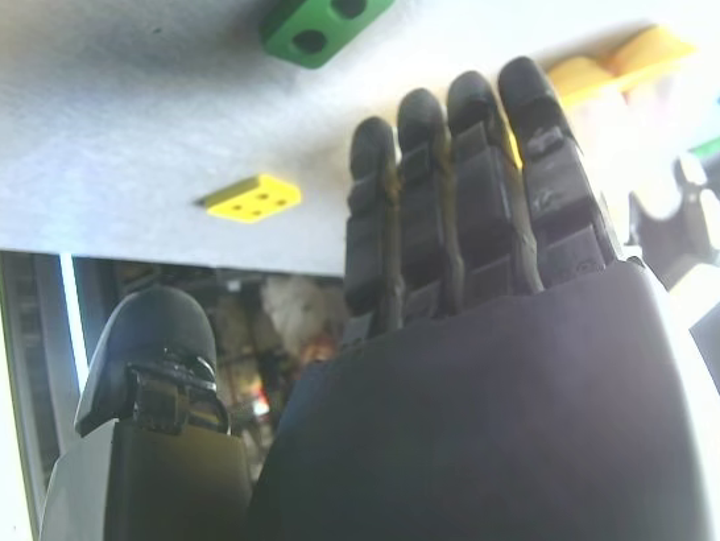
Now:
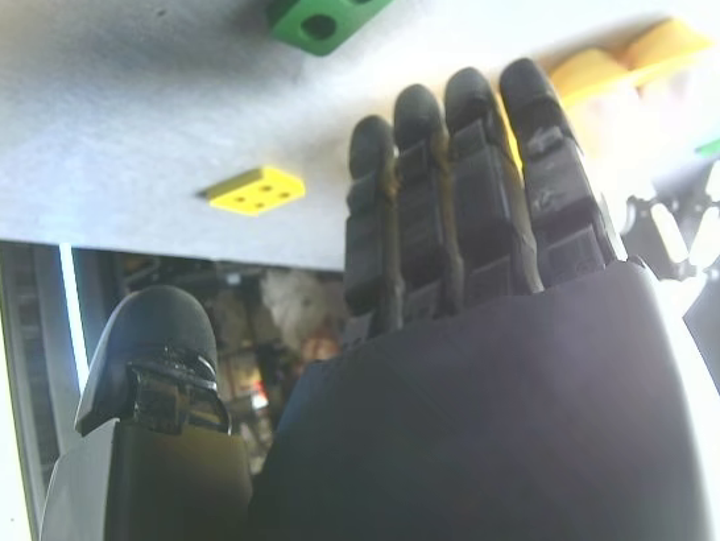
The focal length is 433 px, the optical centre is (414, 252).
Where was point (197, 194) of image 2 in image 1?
[195, 203]
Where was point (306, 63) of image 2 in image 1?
[299, 76]
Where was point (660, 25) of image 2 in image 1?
[644, 32]
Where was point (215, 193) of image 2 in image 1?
[213, 201]
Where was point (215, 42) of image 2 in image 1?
[210, 57]
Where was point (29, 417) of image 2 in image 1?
[31, 424]
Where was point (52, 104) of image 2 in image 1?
[52, 119]
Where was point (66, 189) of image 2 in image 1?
[67, 199]
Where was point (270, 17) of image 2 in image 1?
[263, 33]
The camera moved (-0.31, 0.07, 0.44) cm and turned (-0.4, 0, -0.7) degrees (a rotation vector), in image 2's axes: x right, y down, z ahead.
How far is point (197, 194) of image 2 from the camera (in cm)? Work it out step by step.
In image 1: (195, 203)
Lens distortion: small
With the camera's turn undone = (195, 203) rotated by (0.4, 0, 0.7) degrees = (195, 197)
Parallax in y = 197 - 194 = 3 px, too small to triangulate
Depth by eye ≈ 22.9 cm
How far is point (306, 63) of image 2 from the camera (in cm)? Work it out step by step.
In image 1: (299, 76)
Lens distortion: small
With the camera's turn undone = (299, 76) rotated by (0.4, 0, 0.7) degrees = (301, 71)
Parallax in y = 71 - 63 = 8 px, too small to triangulate
Depth by eye ≈ 15.9 cm
